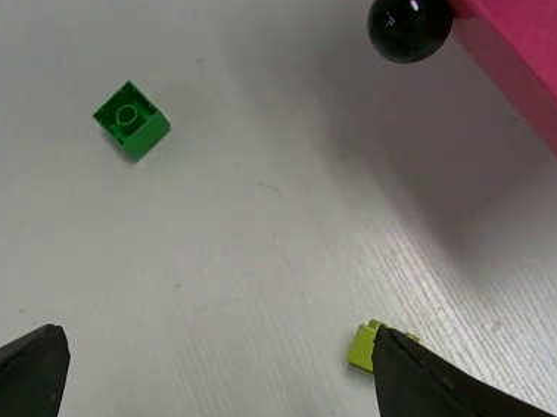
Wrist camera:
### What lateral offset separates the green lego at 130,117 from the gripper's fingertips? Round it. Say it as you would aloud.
Left six centimetres

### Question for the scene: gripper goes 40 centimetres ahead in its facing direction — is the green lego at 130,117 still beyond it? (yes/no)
No

